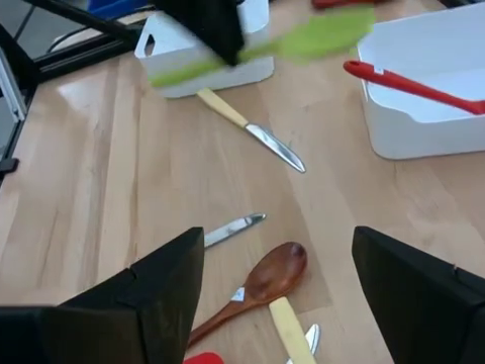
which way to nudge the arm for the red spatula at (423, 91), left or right right
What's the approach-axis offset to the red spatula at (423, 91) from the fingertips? approximately 22.6 cm
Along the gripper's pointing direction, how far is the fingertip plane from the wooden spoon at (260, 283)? approximately 15.3 cm
